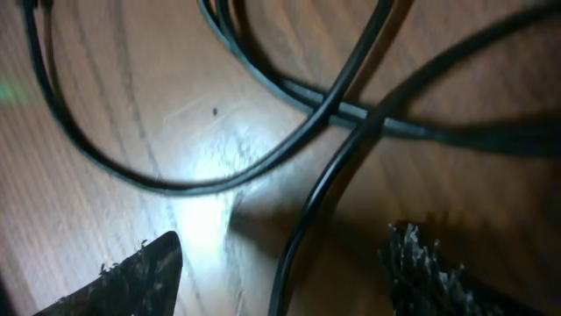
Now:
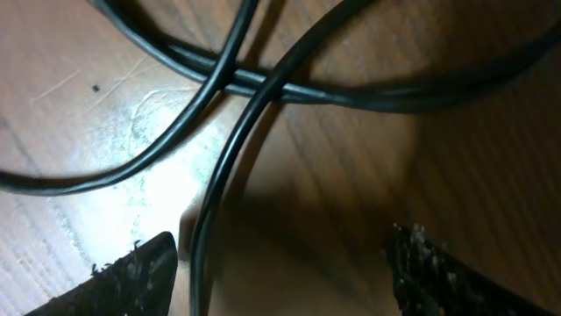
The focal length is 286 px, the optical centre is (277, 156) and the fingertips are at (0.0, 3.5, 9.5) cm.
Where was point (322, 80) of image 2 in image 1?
[420, 117]
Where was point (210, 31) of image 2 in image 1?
[318, 69]
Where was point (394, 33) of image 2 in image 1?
[501, 77]
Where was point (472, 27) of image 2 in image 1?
out of view
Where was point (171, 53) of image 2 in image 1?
[283, 87]
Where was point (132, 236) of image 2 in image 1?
[224, 242]
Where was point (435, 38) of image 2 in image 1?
[549, 82]
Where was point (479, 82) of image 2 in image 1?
out of view
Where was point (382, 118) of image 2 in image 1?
[481, 158]
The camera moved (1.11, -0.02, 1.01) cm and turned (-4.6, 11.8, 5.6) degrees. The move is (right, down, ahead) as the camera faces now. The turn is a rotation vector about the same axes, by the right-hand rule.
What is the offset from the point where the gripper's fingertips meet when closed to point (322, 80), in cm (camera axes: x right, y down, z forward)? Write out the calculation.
Match in image 1: (420, 117)
Lens distortion: small
Without the rotation = (420, 117) rotated by (4.6, -11.8, -5.6) degrees = (349, 87)
Shift in x = 349 - 322 = 27 px
Pixels from centre = 349 - 277 = 72 px
Depth = (focal length · move right - pixels from centre · move ahead) / shift = (286 · 1.11 - 72 · 1.01) / 27 = (317.46 - 72.72) / 27 = 244.74 / 27 = 9.1 cm
Right of the camera = (x - centre x) · depth / focal length = (322 - 277) · 9.1 / 286 = 1.4 cm
Down from the camera = (y - centre y) · depth / focal length = (80 - 156) · 9.1 / 286 = -2.4 cm
Offset = (right, down, depth) - fingertips = (1.4, -2.4, 9.1) - (0.0, 3.5, 9.5) = (1.4, -5.9, -0.4) cm
Between the fingers? no
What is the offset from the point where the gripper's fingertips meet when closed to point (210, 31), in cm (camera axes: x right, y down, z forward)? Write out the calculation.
Match in image 1: (318, 69)
Lens distortion: small
Without the rotation = (318, 69) rotated by (4.6, -11.8, -5.6) degrees = (249, 43)
Shift in x = 249 - 210 = 39 px
Pixels from centre = 249 - 277 = -28 px
Depth = (focal length · move right - pixels from centre · move ahead) / shift = (286 · 1.11 - (-28) · 1.01) / 39 = (317.46 - (-28.28)) / 39 = 345.74 / 39 = 8.9 cm
Right of the camera = (x - centre x) · depth / focal length = (210 - 277) · 8.9 / 286 = -2.1 cm
Down from the camera = (y - centre y) · depth / focal length = (31 - 156) · 8.9 / 286 = -3.9 cm
Offset = (right, down, depth) - fingertips = (-2.1, -3.9, 8.9) - (0.0, 3.5, 9.5) = (-2.1, -7.4, -0.6) cm
Between the fingers? no
